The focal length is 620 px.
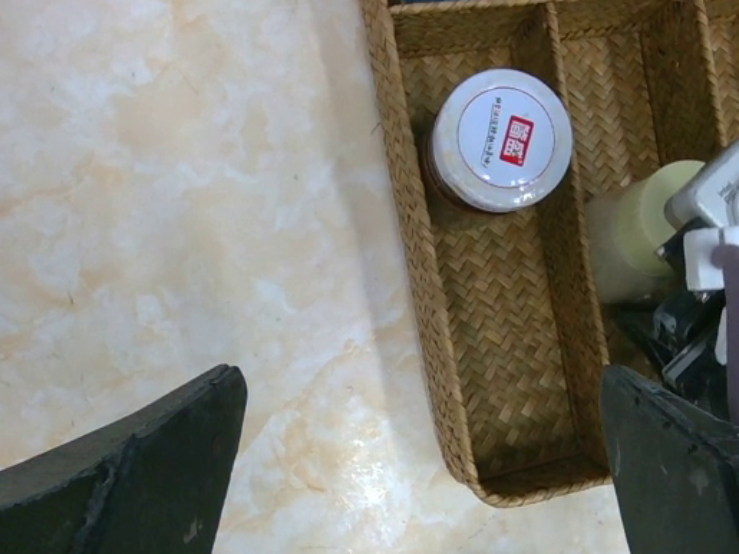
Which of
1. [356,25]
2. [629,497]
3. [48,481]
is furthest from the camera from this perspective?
[356,25]

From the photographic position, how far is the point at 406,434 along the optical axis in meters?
0.359

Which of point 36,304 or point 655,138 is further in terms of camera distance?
point 655,138

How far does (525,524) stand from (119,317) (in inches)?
10.36

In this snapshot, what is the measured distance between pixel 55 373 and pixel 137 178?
0.114 metres

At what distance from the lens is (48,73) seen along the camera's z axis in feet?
1.149

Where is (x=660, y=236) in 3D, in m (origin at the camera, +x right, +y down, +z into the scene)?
(0.137, -0.019, 0.282)

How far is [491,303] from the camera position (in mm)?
365

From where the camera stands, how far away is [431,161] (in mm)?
296

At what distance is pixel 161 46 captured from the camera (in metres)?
0.356

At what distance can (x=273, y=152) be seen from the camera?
1.176 ft

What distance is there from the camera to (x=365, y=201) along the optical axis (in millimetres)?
362

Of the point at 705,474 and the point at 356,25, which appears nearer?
the point at 705,474

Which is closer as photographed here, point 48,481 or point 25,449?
point 48,481

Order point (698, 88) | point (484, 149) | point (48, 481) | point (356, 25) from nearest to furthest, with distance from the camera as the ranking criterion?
point (48, 481)
point (484, 149)
point (698, 88)
point (356, 25)

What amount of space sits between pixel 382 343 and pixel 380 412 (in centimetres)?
4.0

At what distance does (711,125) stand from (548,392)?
0.175 metres

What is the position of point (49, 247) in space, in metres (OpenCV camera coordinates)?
(-0.171, -0.015, 0.347)

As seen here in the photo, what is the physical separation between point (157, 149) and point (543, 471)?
0.926 ft

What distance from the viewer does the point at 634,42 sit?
0.379m

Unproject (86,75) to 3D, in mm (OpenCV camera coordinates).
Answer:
(-152, -109, 352)

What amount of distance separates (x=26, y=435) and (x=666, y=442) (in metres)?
0.340

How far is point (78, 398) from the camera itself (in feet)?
1.132
